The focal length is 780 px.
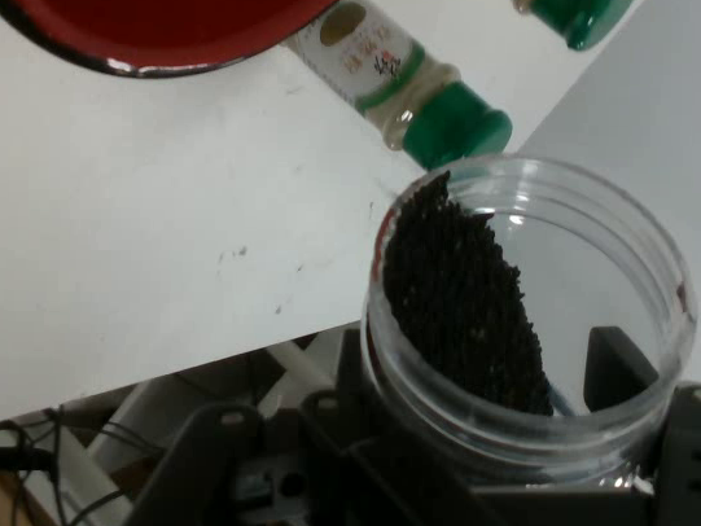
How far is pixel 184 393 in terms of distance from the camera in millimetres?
1450

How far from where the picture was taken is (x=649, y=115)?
105.7 cm

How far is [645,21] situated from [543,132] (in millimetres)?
203

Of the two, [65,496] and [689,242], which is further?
[689,242]

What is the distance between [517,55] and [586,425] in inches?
19.04

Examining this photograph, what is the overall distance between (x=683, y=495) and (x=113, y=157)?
9.93 inches

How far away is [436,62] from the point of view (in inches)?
11.38

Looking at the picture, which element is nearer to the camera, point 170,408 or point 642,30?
point 642,30

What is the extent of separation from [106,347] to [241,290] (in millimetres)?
106

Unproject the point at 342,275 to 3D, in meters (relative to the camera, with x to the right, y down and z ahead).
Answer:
(-0.006, 0.010, 0.643)

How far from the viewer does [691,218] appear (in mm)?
1062

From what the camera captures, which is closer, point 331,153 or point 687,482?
point 687,482

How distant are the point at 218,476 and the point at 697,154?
1050 mm

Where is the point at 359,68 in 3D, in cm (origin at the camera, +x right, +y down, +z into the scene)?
(0.3, -7.2, 28.9)

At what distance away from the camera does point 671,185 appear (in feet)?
3.499

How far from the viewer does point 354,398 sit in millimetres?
145

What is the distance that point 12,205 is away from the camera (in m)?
0.284

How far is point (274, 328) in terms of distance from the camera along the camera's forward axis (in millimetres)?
608

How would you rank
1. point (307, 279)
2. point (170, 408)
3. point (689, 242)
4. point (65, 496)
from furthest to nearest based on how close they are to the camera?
point (170, 408), point (689, 242), point (65, 496), point (307, 279)

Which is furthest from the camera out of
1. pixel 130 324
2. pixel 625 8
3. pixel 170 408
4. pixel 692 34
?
pixel 170 408

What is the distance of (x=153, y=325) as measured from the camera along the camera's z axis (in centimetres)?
44.0

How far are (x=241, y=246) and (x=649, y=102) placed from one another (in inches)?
30.89

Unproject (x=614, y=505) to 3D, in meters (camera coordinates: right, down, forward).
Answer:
(0.038, 0.035, 0.112)
